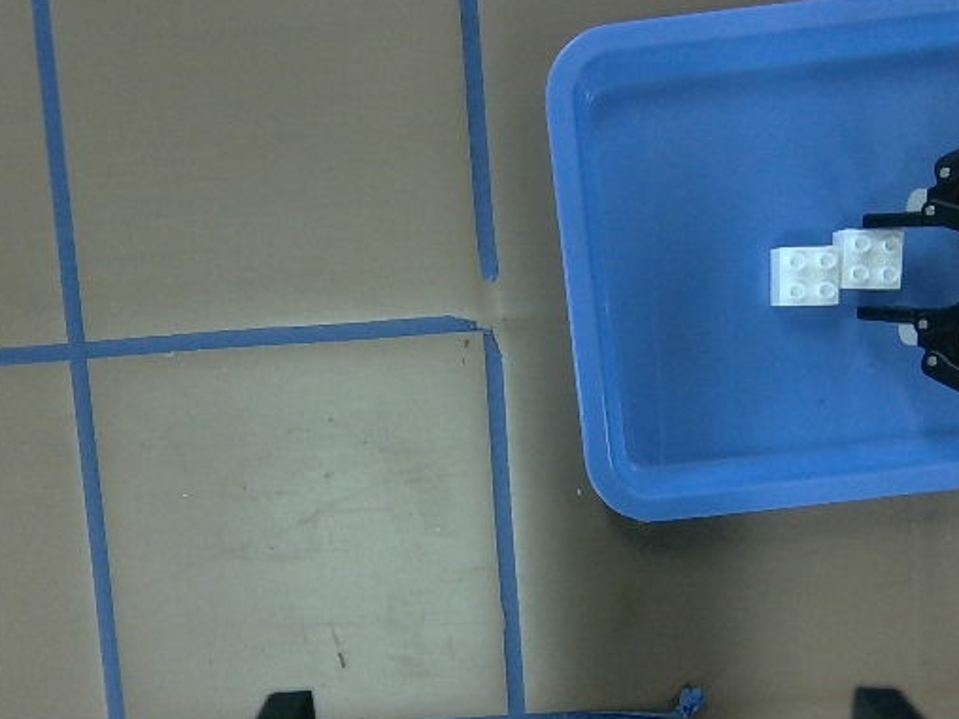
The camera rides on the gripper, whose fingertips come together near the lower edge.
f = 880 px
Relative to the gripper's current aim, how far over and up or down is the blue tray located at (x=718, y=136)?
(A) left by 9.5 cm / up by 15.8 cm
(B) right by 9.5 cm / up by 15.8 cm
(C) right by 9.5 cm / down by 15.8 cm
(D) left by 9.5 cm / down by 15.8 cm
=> B
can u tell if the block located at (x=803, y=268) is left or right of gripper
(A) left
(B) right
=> B
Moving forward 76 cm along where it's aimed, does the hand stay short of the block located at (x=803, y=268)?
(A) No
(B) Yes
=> A
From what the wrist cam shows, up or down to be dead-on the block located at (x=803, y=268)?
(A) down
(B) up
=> B
